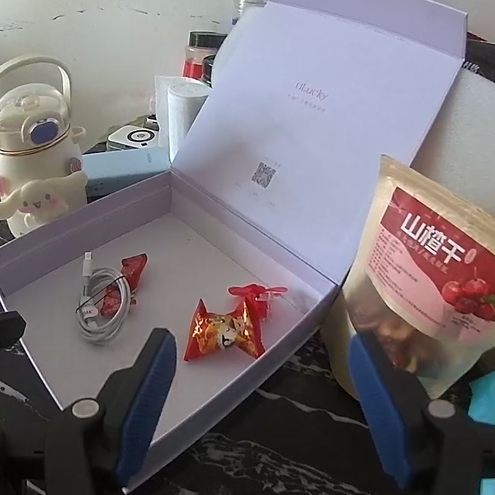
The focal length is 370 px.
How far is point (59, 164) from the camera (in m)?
0.29
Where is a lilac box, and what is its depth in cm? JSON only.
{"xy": [341, 75], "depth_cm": 29.1}
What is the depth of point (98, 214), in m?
0.33
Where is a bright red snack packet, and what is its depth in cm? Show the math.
Pixel: (211, 331)
Opposite edges: (190, 330), (259, 328)
Apparent span = sqrt((259 - 190)^2 + (330 - 328)^2) = 69 px
Actual span: about 5.2 cm
Depth = focal length * actual span / apparent span = 370 * 5.2 / 69 = 27.9 cm
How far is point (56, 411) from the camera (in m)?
0.22
